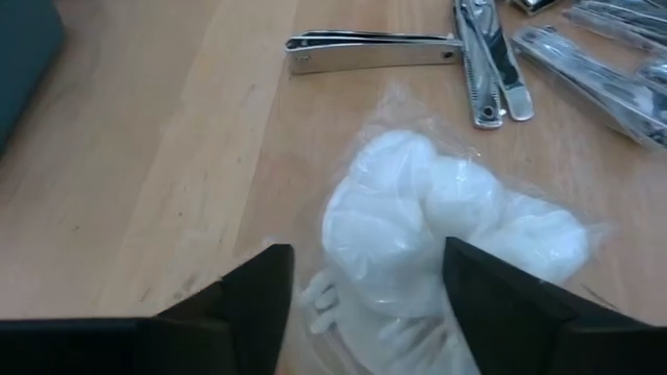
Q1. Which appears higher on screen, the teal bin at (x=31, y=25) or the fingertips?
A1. the teal bin at (x=31, y=25)

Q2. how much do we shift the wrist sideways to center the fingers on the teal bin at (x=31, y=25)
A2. left 5.9 in

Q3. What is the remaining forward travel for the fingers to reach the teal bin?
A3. 2.9 in

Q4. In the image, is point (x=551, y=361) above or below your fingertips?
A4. below

